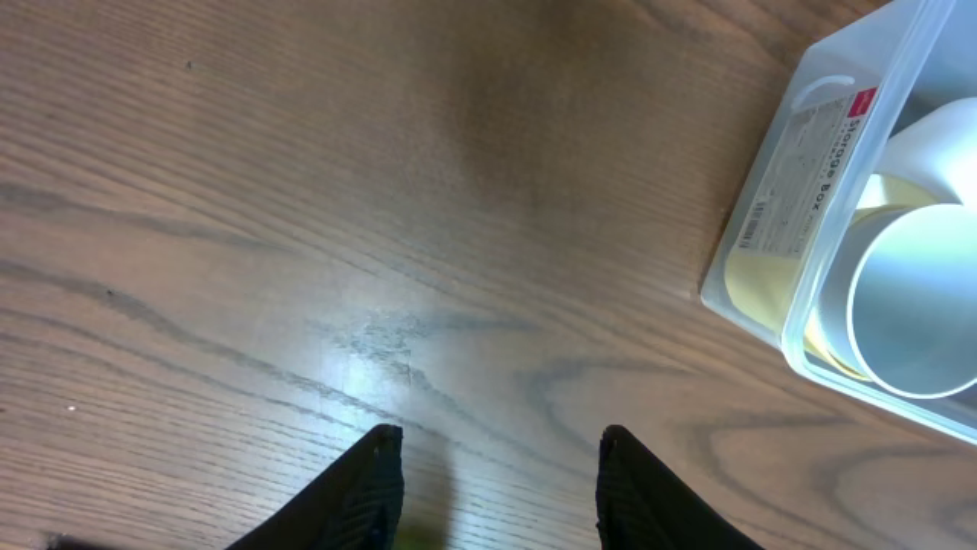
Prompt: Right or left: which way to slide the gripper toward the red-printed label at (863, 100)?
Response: right

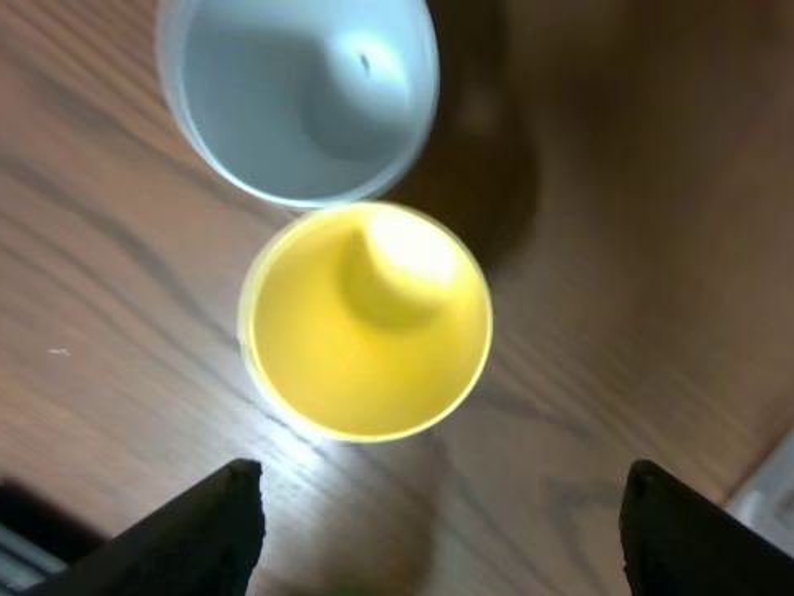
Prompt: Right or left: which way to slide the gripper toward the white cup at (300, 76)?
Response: left

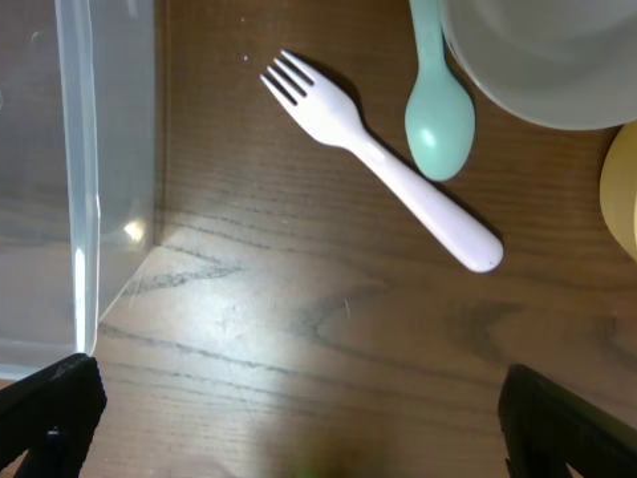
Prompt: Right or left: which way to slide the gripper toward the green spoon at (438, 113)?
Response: right

